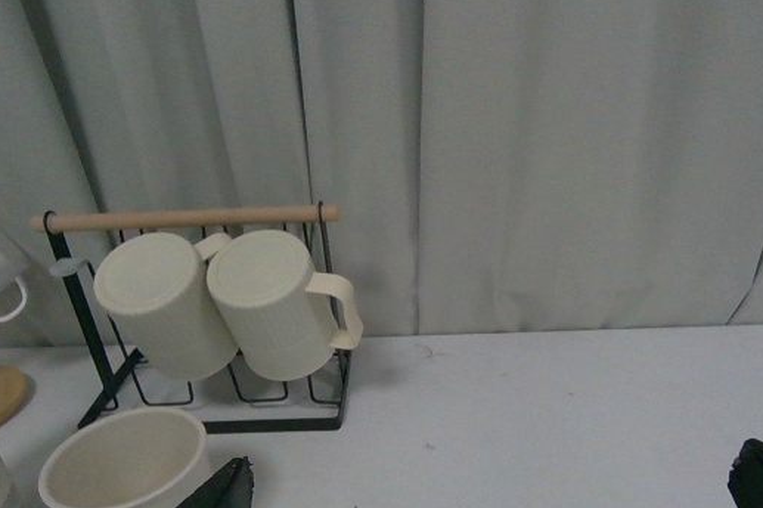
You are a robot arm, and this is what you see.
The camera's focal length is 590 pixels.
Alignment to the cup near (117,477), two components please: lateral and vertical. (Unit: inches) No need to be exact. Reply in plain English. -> Lining up the fingers on the cup near (117,477) means moving them 9 inches to the left and 9 inches down.
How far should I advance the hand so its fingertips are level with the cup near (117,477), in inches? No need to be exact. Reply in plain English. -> The axial distance from the jaws to the cup near (117,477) is 9 inches.
